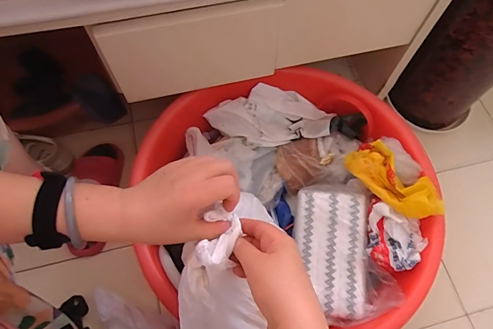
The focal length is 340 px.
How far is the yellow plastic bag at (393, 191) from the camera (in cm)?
58.4
